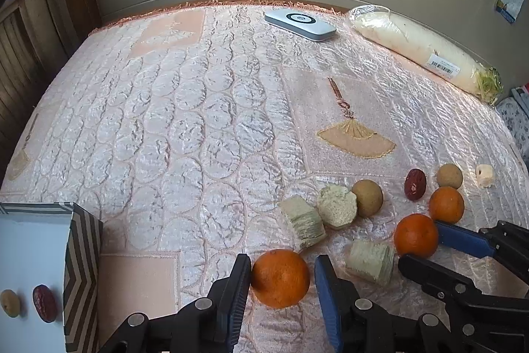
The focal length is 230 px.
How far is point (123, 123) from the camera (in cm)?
15.9
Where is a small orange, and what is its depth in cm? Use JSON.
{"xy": [281, 277], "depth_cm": 11.1}
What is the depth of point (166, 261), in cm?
12.6
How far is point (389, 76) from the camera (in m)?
0.236
